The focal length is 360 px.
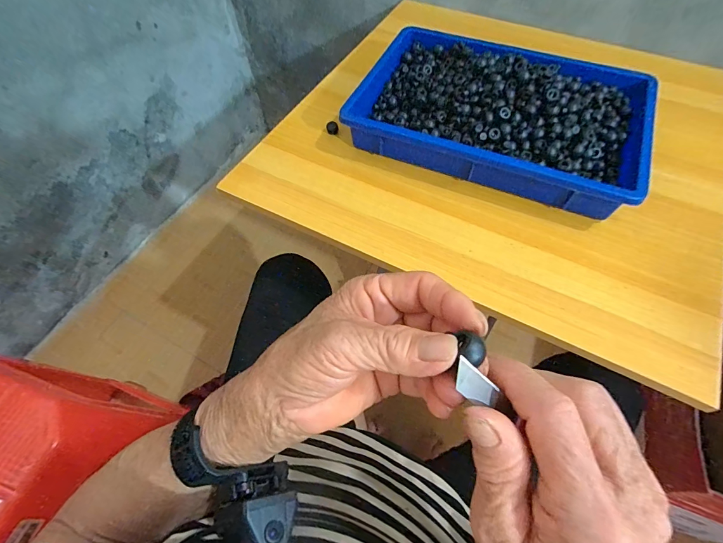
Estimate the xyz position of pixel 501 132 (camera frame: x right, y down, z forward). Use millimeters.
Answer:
(175, -175, 455)

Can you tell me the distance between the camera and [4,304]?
839 millimetres

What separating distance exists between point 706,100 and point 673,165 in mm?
152

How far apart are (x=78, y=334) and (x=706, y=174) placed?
4.267 ft

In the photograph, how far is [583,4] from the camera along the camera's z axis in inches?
24.45

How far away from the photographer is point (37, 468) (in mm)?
364

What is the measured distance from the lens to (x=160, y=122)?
3.138ft

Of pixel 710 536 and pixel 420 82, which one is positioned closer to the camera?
pixel 420 82

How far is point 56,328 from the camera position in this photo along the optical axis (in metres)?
0.943

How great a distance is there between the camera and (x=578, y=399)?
15.2 cm

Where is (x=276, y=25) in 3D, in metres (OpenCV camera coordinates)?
(-0.221, -0.643, 0.948)

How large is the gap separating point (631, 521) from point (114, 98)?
108.6cm

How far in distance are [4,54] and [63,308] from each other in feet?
1.941

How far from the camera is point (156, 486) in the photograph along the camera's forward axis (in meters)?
0.239

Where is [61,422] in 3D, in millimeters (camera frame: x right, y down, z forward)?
(-314, 157, 379)

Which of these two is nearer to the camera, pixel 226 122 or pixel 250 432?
pixel 250 432

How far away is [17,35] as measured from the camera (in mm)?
658

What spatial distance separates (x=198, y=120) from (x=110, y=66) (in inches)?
10.12

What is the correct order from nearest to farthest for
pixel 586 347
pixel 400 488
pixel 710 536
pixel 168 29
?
pixel 400 488 → pixel 586 347 → pixel 710 536 → pixel 168 29

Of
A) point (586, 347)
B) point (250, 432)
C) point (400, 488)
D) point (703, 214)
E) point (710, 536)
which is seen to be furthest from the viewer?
point (710, 536)

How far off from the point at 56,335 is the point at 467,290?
41.46 inches

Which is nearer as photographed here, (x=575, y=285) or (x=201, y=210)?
(x=575, y=285)

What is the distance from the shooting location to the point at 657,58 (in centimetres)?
58.7
